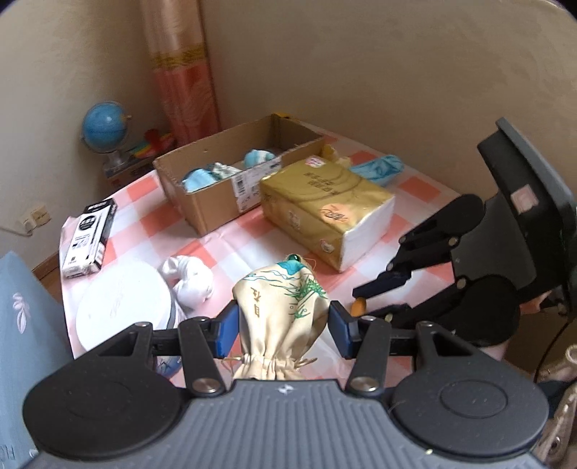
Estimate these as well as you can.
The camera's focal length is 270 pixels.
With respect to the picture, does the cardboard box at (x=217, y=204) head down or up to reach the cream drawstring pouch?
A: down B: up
A

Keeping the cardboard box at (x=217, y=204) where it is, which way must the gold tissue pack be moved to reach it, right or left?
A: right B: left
B

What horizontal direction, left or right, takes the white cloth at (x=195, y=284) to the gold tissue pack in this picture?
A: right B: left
A

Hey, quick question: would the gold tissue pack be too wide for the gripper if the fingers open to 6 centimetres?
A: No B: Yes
B

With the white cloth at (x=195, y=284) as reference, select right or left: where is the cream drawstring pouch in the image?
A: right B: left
A

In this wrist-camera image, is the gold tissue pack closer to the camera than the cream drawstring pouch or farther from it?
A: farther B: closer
A

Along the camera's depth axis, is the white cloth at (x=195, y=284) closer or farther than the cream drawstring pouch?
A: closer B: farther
B

